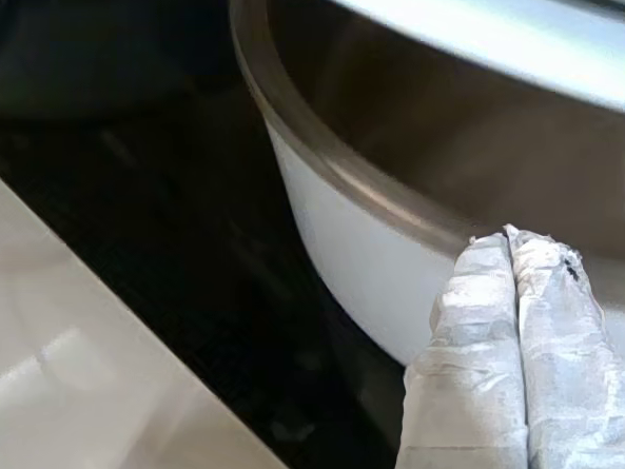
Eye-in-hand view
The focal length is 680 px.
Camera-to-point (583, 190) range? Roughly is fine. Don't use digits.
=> Twelve inches
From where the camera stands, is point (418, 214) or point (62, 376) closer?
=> Point (418, 214)
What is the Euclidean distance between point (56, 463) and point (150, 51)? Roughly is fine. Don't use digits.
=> Ten inches
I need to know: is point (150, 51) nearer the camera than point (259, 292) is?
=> Nope
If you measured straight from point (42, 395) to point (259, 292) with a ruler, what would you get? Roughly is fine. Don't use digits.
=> Four inches
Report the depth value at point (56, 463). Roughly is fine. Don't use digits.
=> Eleven inches
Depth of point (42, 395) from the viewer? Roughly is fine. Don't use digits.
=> Twelve inches
